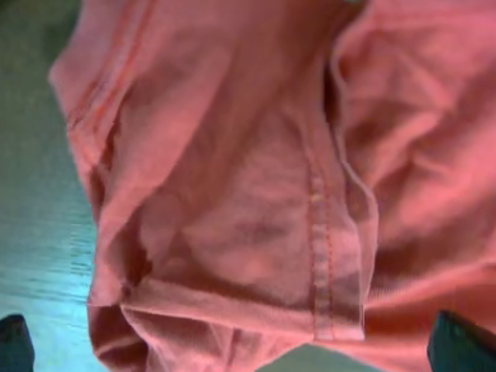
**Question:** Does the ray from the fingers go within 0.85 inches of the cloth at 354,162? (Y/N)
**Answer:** N

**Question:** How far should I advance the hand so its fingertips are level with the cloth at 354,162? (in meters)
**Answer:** 0.051

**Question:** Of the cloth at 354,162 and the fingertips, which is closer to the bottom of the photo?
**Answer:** the fingertips

